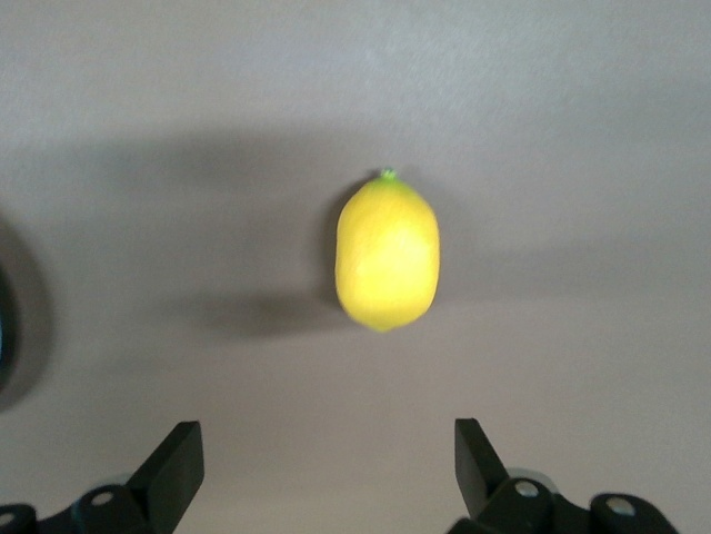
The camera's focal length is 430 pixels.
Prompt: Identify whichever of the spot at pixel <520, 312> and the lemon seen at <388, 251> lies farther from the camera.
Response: Of the spot at pixel <520, 312> and the lemon seen at <388, 251>, the one farther from the camera is the spot at pixel <520, 312>.

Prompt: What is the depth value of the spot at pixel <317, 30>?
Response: Measured from the camera, the spot at pixel <317, 30> is 24 centimeters away.

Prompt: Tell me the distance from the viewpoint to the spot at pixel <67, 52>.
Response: As far as I can tell, the spot at pixel <67, 52> is 23 centimeters from the camera.

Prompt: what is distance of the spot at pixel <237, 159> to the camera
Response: The spot at pixel <237, 159> is at a depth of 26 centimeters.

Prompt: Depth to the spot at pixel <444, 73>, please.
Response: The spot at pixel <444, 73> has a depth from the camera of 25 centimeters.

